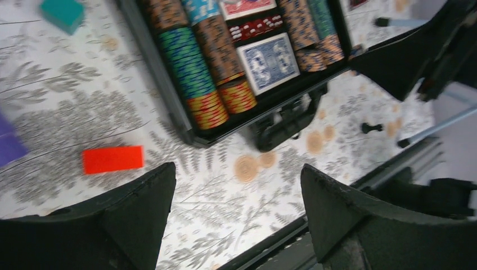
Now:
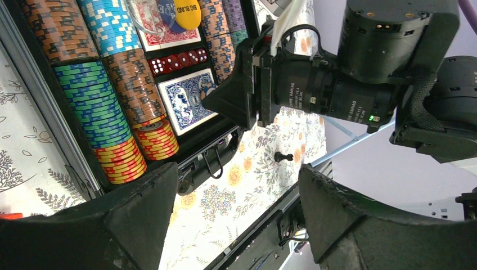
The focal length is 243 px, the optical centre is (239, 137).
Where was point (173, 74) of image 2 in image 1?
[250, 39]
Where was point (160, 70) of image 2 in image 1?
[238, 36]
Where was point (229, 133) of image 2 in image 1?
[304, 93]
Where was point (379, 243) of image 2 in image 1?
on the gripper
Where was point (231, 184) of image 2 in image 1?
[311, 150]
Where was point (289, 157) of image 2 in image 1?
[379, 127]
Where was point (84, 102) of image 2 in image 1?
[179, 60]
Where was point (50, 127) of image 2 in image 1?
[157, 82]
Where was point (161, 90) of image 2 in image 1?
[239, 54]
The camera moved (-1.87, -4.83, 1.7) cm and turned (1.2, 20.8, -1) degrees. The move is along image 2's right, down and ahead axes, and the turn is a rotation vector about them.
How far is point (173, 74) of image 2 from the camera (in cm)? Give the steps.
Match in image 1: (250, 39)
Lens distortion: small
With the camera's turn undone = (250, 39) rotated by (-1.2, -20.8, 1) degrees = (161, 40)
Parallax in y = 40 - 74 = -34 px
Pixels from centre = 40 - 137 = -97 px
Depth = (focal length × move down - pixels from centre × move ahead) / parallax = (243 × (-4.83) - (-97) × 1.7) / (-34) = (-1173.69 - (-164.9)) / (-34) = -1008.79 / (-34) = 29.7 cm
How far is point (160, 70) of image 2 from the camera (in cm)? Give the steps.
Match in image 1: (238, 36)
Lens distortion: small
With the camera's turn undone = (238, 36) rotated by (-1.2, -20.8, 1) degrees = (148, 34)
Parallax in y = 34 - 70 = -36 px
Pixels from centre = 34 - 137 = -103 px
Depth = (focal length × move down - pixels from centre × move ahead) / parallax = (243 × (-4.83) - (-103) × 1.7) / (-36) = (-1173.69 - (-175.1)) / (-36) = -998.59 / (-36) = 27.7 cm
